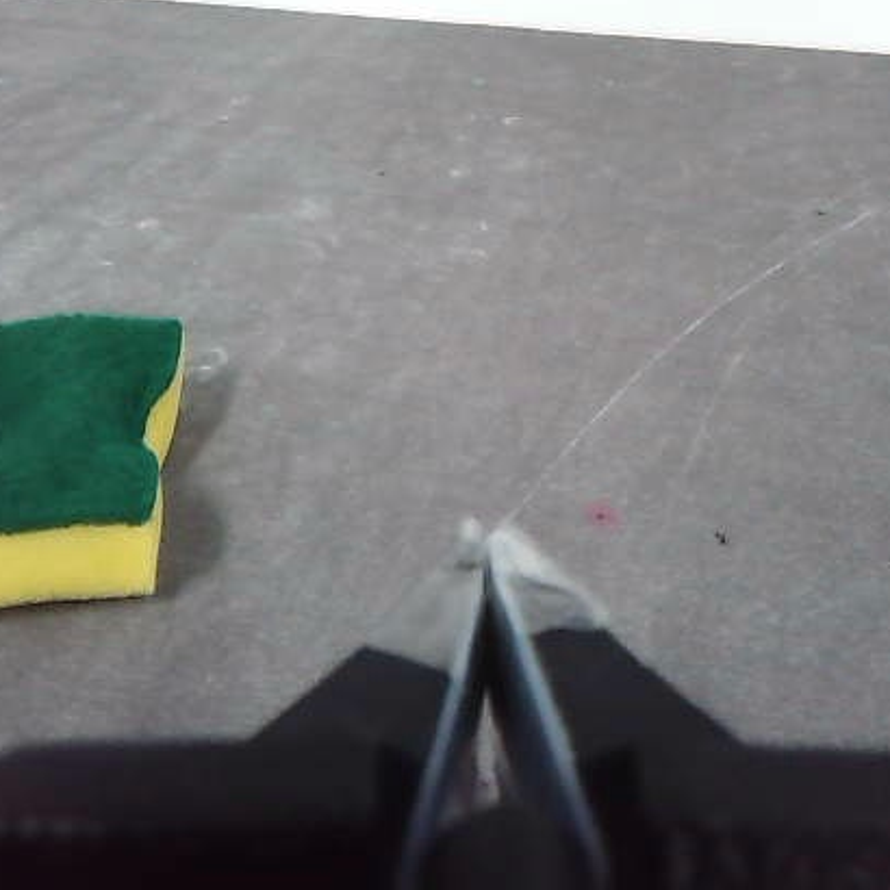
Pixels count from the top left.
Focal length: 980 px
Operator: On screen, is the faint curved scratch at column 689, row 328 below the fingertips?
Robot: no
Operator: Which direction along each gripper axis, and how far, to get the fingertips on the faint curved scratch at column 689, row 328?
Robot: right by 0.083 m, down by 0.057 m, forward by 0.262 m
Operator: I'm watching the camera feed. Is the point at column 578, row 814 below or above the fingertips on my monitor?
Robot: below
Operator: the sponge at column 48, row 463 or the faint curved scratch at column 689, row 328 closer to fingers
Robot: sponge
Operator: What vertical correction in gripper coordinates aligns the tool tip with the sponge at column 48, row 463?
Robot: down by 0.049 m
